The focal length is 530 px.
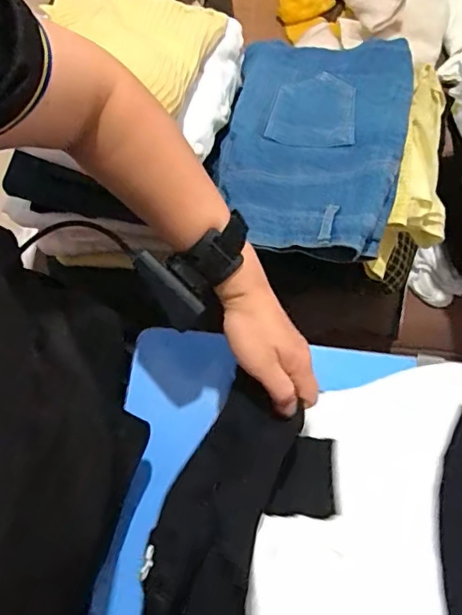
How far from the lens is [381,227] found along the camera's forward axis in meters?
0.53

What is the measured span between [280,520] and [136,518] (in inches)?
5.10

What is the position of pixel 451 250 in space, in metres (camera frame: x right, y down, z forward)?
(0.353, -0.096, 0.884)

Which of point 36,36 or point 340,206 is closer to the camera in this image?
point 36,36

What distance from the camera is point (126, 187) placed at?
1.230 ft

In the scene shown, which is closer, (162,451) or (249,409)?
(249,409)

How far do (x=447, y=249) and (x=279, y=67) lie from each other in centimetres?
42.8

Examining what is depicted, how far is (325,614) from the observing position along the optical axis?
44.6cm

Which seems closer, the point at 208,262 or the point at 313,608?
the point at 208,262

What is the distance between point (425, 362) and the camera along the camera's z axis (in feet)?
1.76

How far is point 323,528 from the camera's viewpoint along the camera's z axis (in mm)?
460

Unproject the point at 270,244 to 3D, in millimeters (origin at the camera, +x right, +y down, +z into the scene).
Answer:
(38, -64, 524)

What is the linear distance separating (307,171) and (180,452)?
30.7 centimetres

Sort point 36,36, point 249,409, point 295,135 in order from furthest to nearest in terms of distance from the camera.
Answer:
point 295,135 > point 249,409 > point 36,36

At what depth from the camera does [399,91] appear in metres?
0.59

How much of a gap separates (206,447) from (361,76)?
17.87 inches

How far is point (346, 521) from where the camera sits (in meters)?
0.46

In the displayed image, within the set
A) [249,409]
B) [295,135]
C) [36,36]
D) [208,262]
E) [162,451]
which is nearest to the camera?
[36,36]

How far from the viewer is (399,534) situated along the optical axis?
18.26 inches

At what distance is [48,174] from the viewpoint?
1.937ft

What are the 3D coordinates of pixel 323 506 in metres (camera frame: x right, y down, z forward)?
(0.075, 0.161, 0.466)

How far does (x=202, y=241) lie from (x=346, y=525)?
260 mm

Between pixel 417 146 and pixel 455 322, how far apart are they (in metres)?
0.47
